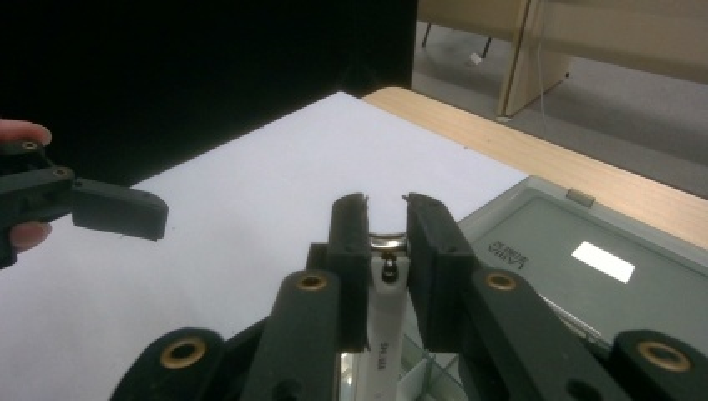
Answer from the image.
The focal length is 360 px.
From the camera, how far is pixel (561,72)?
Answer: 189.0 cm
Compare the depth of pixel (91,346) and pixel (662,117); which is closer to the camera?
Answer: Pixel (91,346)
Estimate the distance that separates pixel (662,117) and pixel (176,299).
Answer: 211.1 cm
Estimate the distance from the camera to pixel (22,345).
Answer: 23.3 cm
Ranking pixel (273,87) and pixel (176,299) by distance from the camera, which comes out farther?
Answer: Pixel (273,87)
is the camera less than 120 cm away from pixel (164,111)
Return a boolean.
Answer: True
Measure the straight-line distance from pixel (164,111) to pixel (561,72).
Answer: 192.8 cm
